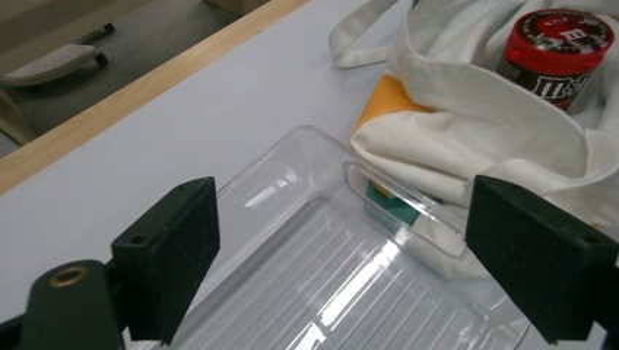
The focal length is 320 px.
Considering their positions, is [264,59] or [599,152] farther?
[264,59]

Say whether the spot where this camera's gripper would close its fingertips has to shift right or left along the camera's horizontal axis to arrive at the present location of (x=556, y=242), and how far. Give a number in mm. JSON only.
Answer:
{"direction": "right", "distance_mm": 42}

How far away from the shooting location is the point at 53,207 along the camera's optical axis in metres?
0.300

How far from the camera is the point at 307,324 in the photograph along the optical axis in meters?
0.207

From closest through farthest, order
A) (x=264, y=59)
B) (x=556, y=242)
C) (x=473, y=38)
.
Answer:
(x=556, y=242)
(x=473, y=38)
(x=264, y=59)

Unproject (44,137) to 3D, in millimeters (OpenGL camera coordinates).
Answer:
(-331, 46, -391)

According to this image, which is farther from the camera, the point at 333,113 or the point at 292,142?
the point at 333,113

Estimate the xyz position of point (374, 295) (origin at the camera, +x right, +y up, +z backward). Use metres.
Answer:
(0.043, -0.081, -0.212)

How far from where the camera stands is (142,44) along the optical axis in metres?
1.680

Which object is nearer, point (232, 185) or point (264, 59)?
point (232, 185)

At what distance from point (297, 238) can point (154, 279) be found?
7.21 inches

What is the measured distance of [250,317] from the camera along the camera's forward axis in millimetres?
215

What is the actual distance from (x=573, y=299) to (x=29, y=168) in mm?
472

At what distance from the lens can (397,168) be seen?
21.3cm

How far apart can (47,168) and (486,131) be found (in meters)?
0.416

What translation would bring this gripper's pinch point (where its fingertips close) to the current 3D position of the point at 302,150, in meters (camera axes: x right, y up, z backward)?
(-0.015, 0.024, -0.111)

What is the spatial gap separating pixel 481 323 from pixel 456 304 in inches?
0.66

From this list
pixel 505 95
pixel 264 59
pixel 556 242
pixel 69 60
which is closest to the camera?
pixel 556 242

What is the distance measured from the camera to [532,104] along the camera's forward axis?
0.618ft

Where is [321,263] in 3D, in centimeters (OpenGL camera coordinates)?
(0.9, -6.4, -23.0)

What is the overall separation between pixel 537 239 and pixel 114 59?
1988 mm

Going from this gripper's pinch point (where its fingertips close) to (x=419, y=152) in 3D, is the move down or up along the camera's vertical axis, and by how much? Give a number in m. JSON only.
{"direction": "up", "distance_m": 0.022}

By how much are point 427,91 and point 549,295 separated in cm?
17.5

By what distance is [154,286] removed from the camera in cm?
6.4

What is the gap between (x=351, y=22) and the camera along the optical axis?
313mm

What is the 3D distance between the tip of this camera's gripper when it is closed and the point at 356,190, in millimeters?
149

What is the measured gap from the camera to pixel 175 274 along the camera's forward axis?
7.3 centimetres
